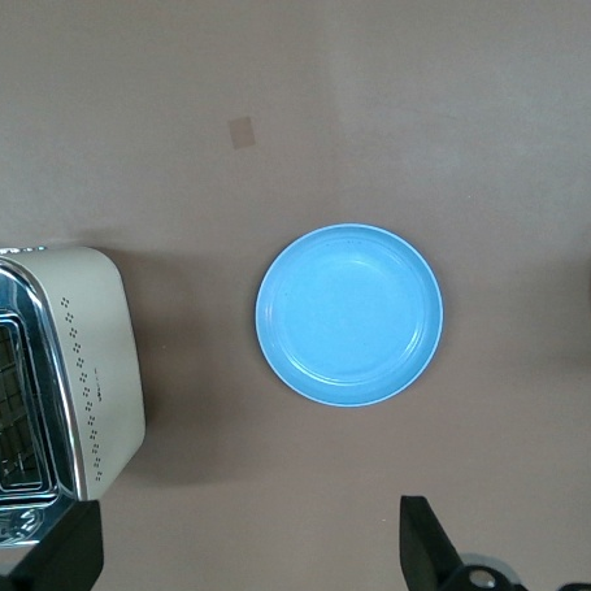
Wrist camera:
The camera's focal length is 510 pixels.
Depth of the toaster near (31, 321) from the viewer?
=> roughly 15.3 inches
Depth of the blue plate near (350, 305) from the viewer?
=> roughly 21.5 inches
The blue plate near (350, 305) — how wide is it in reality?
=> roughly 7.8 inches
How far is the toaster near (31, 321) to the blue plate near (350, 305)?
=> roughly 12.2 inches
